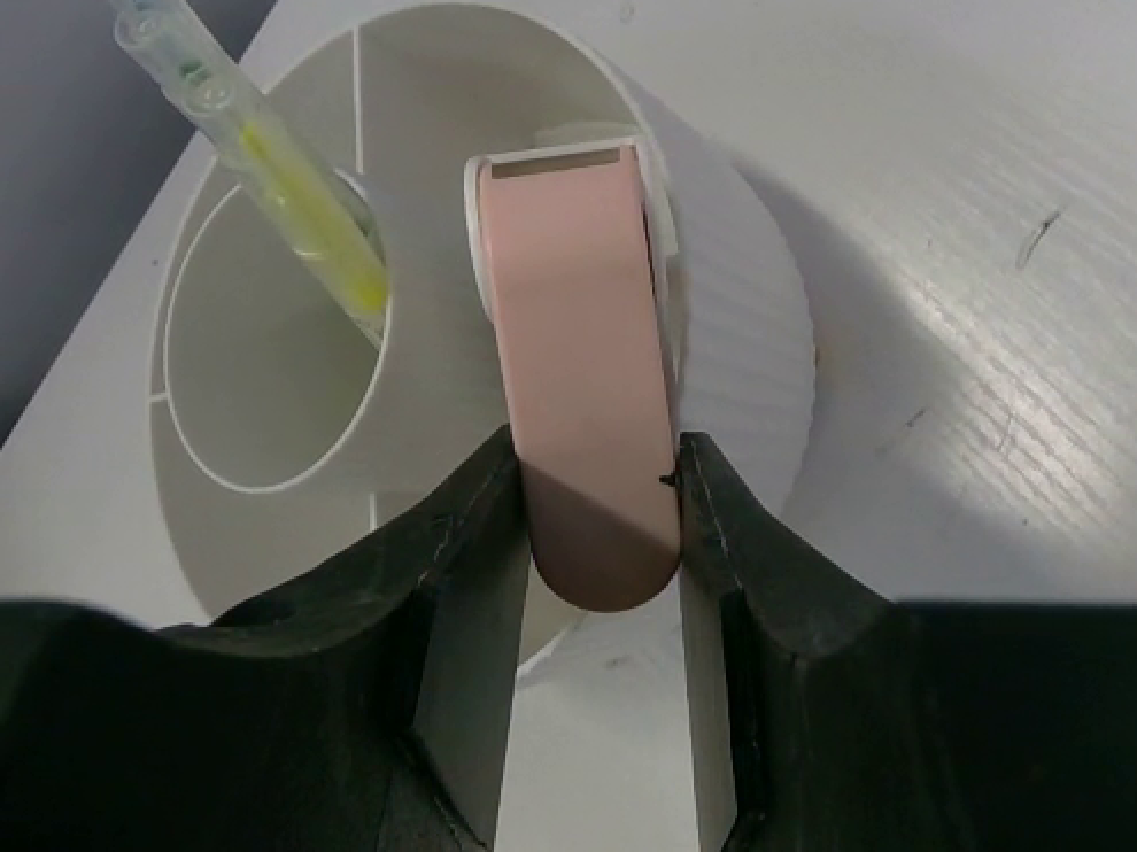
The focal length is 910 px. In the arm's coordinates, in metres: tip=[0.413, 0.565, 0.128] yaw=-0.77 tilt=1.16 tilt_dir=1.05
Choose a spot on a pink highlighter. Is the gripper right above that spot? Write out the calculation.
Pink highlighter: pixel (557, 214)
Spot straight below the gripper: (807, 485)
Gap right in the image ≈ 0.013 m (measured parallel to the ground, though from here the point appears left of the landing spot)
Gap up in the image ≈ 0.028 m
Image right, in the arm's axes = (cos(yaw), sin(yaw)) = (cos(-0.77), sin(-0.77)) = (0.718, -0.696)
Image up, in the arm's axes = (-sin(yaw), cos(yaw)) = (0.696, 0.718)
Move = gap right × image right + gap up × image up = 0.013 × (0.718, -0.696) + 0.028 × (0.696, 0.718) = (0.029, 0.011) m
New position = tip + move = (0.413, 0.565) + (0.029, 0.011) = (0.442, 0.576) m
Length of the move = √(0.029² + 0.011²) = 0.031 m
Lined up (within 0.02 m)? 0.031 ≥ 0.02, so no
